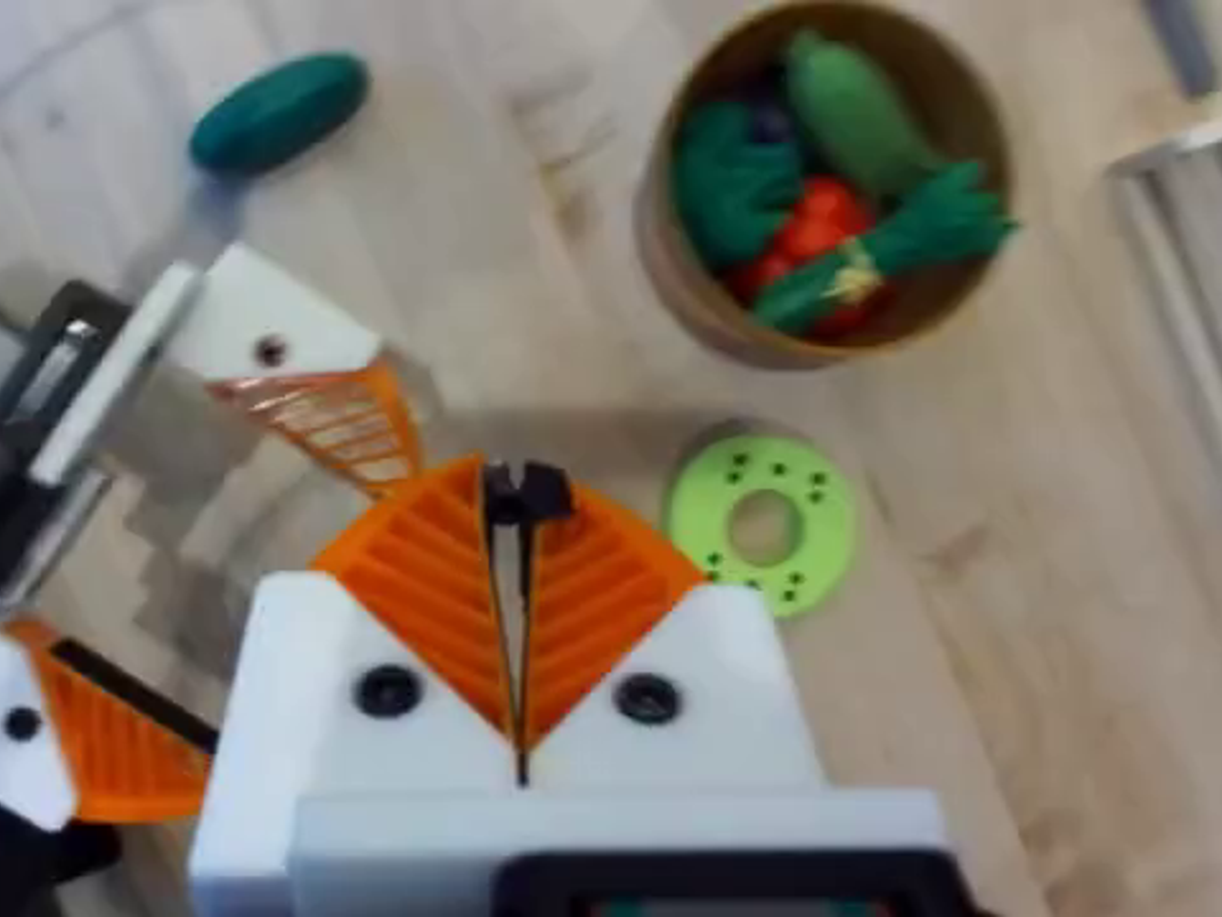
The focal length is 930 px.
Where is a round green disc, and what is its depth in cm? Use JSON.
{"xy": [747, 467], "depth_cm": 43.5}
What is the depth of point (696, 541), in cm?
43.6
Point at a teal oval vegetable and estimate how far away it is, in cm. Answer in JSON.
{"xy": [281, 113], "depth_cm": 41.4}
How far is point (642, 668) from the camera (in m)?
0.148
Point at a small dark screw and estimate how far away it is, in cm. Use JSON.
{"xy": [645, 696], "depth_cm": 14.1}
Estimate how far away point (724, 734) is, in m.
0.131
